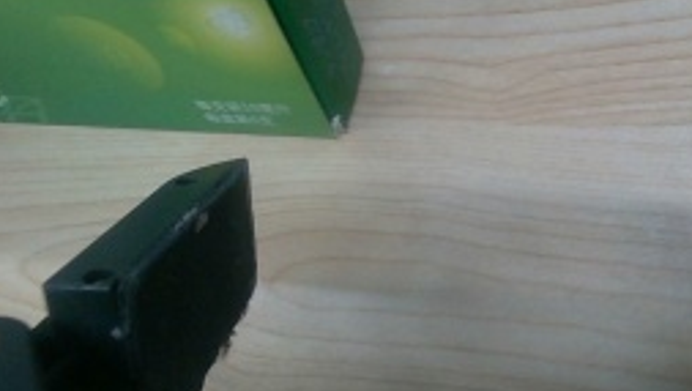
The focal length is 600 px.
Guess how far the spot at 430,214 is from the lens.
5.4 inches
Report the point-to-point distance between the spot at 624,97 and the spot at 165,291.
4.5 inches
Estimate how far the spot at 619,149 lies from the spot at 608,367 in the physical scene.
2.0 inches
